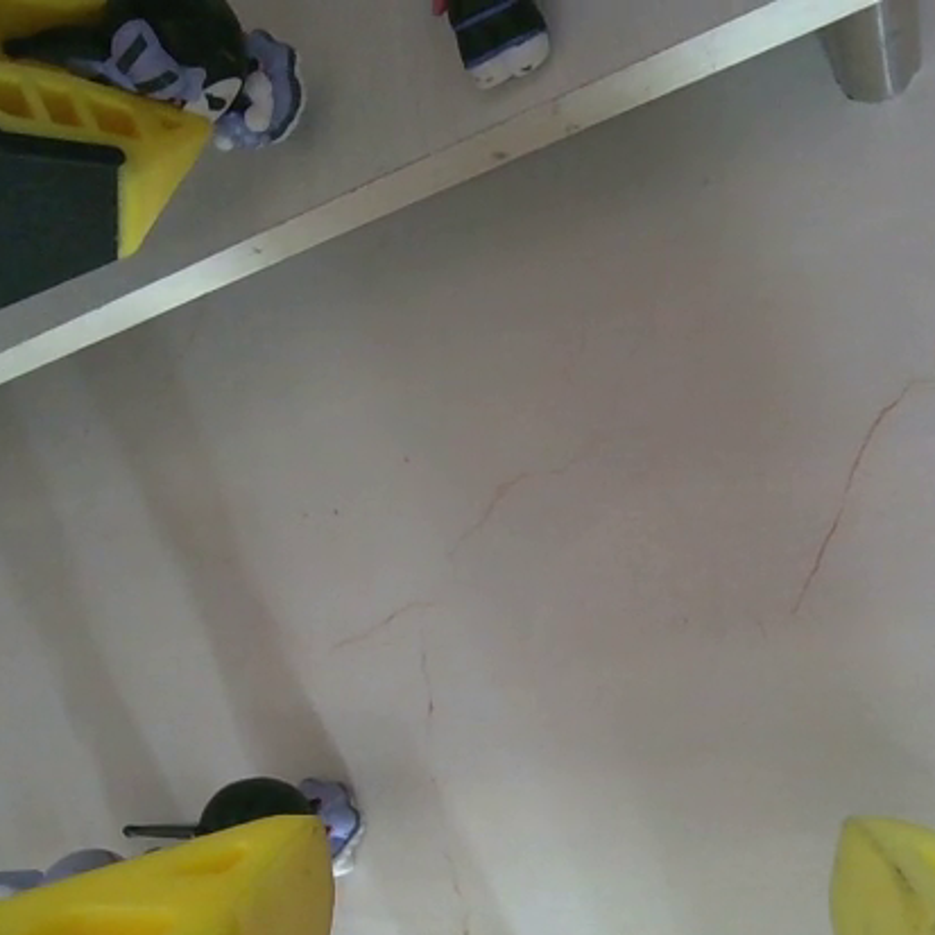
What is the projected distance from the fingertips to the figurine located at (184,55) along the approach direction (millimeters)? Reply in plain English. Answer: Along where the gripper points, the separation between its tips and the figurine located at (184,55) is 173 millimeters.
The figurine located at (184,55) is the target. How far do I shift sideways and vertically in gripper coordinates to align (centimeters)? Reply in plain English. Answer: To line the gripper up with the figurine located at (184,55) in its own frame, it should move 9.6 centimeters left and 8.2 centimeters up.
